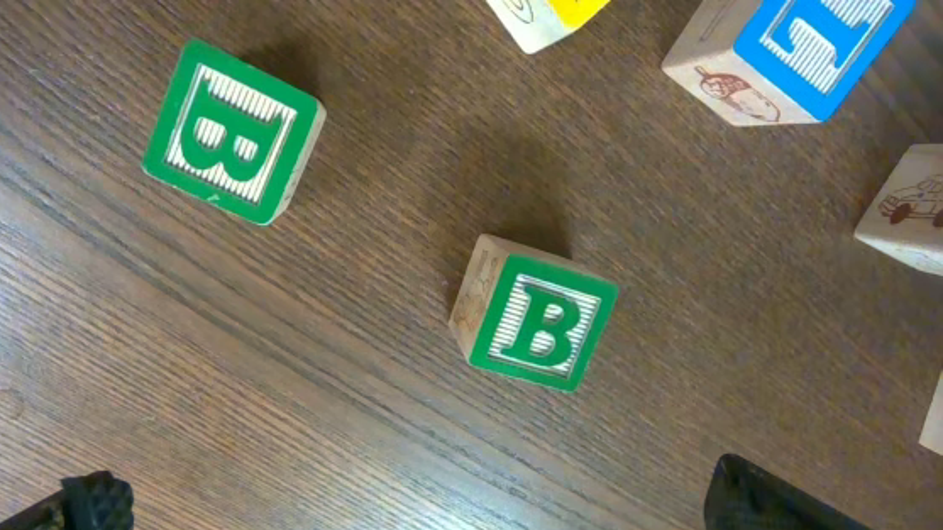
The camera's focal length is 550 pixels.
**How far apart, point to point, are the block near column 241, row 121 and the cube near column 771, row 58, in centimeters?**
roughly 11.7 cm

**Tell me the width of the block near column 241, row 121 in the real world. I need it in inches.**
Approximately 1.2 in.

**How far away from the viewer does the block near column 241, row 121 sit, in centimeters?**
I'd estimate 11.7 cm.

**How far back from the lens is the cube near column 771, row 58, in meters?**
Close to 0.121 m.

